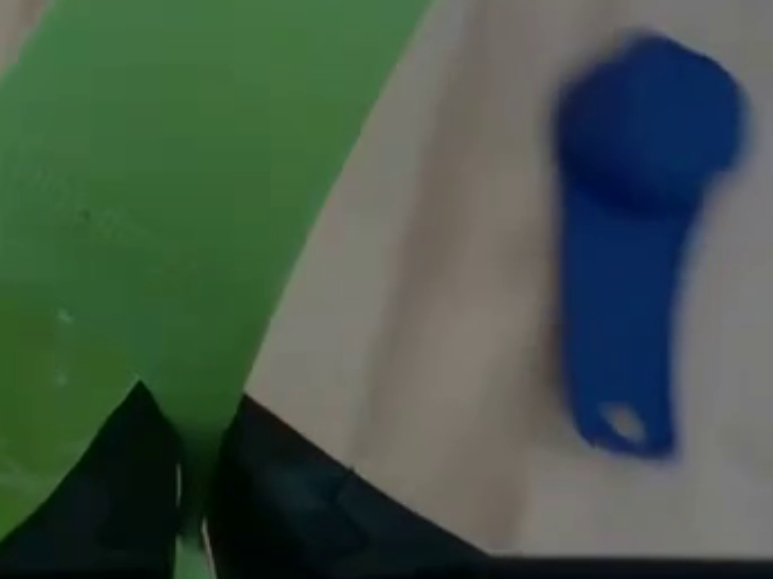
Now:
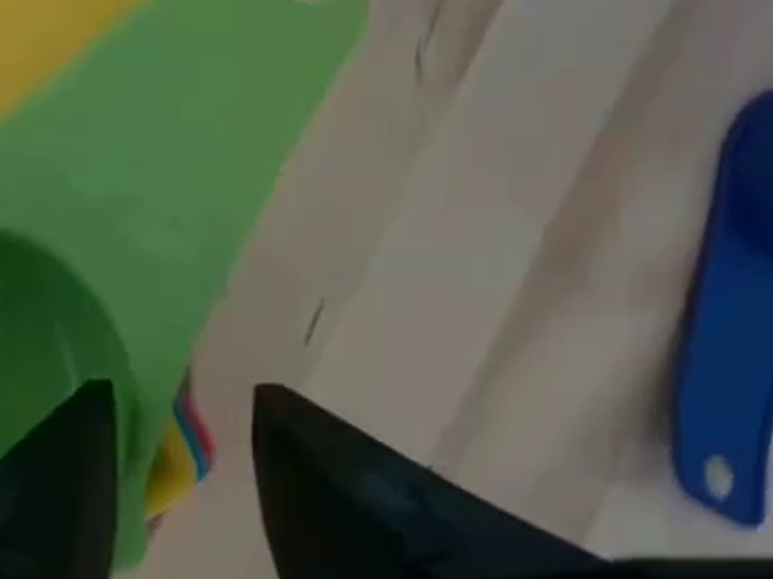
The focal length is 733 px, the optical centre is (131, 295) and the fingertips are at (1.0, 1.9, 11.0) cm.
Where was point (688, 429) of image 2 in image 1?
[584, 385]
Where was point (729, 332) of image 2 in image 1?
[603, 287]
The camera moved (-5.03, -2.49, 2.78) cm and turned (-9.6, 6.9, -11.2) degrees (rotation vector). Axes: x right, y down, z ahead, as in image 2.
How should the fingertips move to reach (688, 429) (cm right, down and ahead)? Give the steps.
Same point in image 1: (584, 385)
Lens distortion: small
With the camera's turn undone = (584, 385) rotated by (9.6, -6.9, 11.2) degrees = (453, 332)
Shift in x = 453 − 688 = -235 px
Pixels from centre = 453 − 131 = 322 px
Depth = (focal length × move right − pixels from centre × move ahead) ÷ shift = (733 × (-5.03) − 322 × 2.78) ÷ (-235) = (-3686.99 − 895.16) ÷ (-235) = -4582.15 ÷ (-235) = 19.5 cm
Right of the camera ≈ 15.0 cm
Down from the camera ≈ 3.6 cm
From the fingertips = (right, down, depth) − fingertips = (15.0, 3.6, 19.5) − (1.0, 1.9, 11.0) = (14.0, 1.7, 8.5) cm
Would closing now pinch that exact spot? no
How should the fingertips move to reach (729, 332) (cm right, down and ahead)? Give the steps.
Same point in image 1: (603, 287)
Lens distortion: small
With the camera's turn undone = (603, 287) rotated by (9.6, -6.9, 11.2) degrees = (494, 247)
Shift in x = 494 − 729 = -235 px
Pixels from centre = 494 − 131 = 363 px
Depth = (focal length × move right − pixels from centre × move ahead) ÷ shift = (733 × (-5.03) − 363 × 2.78) ÷ (-235) = (-3686.99 − 1009.14) ÷ (-235) = -4696.13 ÷ (-235) = 20.0 cm
Right of the camera ≈ 16.6 cm
Down from the camera ≈ 1.0 cm
From the fingertips = (right, down, depth) − fingertips = (16.6, 1.0, 20.0) − (1.0, 1.9, 11.0) = (15.6, -0.9, 9.0) cm
Would closing now pinch that exact spot? no
